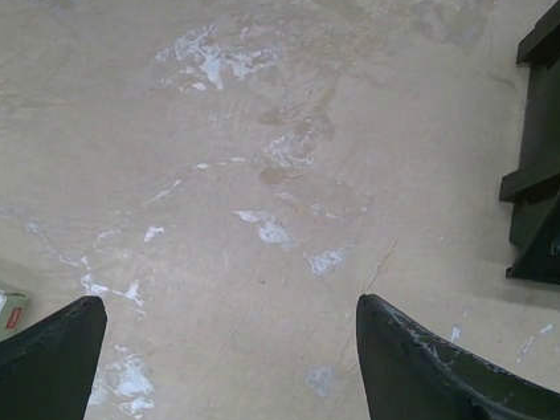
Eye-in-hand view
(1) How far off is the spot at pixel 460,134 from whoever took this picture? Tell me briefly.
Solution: About 13.0in from the camera.
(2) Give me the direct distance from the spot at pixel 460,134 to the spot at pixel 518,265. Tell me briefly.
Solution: Looks like 3.7in.
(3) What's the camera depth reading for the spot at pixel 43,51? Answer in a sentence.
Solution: It's roughly 13.1in from the lens.
